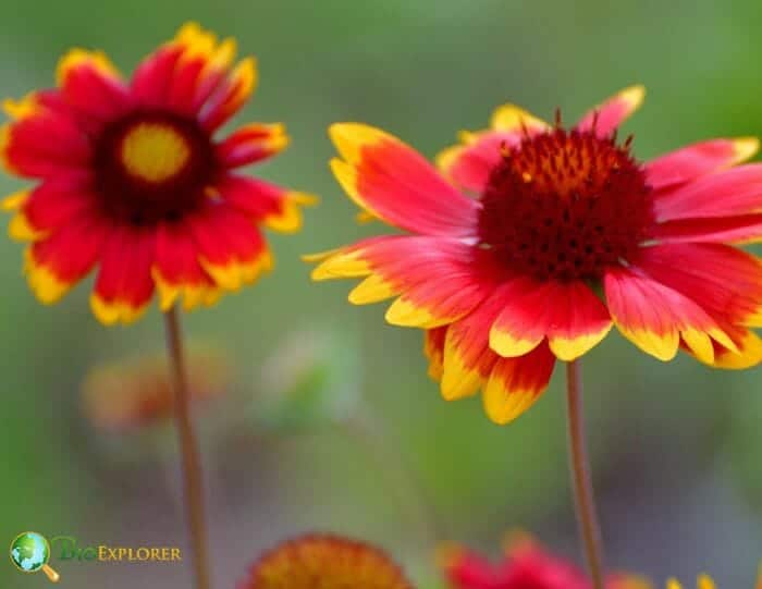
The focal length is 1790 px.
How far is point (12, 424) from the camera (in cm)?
55.5
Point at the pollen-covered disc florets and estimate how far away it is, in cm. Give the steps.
Position in the image: (566, 206)
Endpoints: (479, 219), (649, 191)
Apparent size = √((649 - 479)² + (219 - 191)²) = 172 px
True size ≈ 2.7 cm
Distance = focal length × true size / apparent size = 1790 × 2.7 / 172 = 28.1 cm
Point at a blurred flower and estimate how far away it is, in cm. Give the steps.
Position in the image: (147, 389)
Endpoints: (83, 405), (229, 369)
Apparent size = √((229 - 83)² + (405 - 369)²) = 150 px
True size ≈ 3.6 cm
Distance = focal length × true size / apparent size = 1790 × 3.6 / 150 = 43.0 cm
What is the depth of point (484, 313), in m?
0.258
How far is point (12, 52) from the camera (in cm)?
60.2
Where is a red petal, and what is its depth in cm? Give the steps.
Position in the image: (415, 278)
Endpoints: (317, 267), (493, 286)
Apparent size = √((493 - 317)² + (286 - 267)²) = 177 px
True size ≈ 2.6 cm
Distance = focal length × true size / apparent size = 1790 × 2.6 / 177 = 26.3 cm
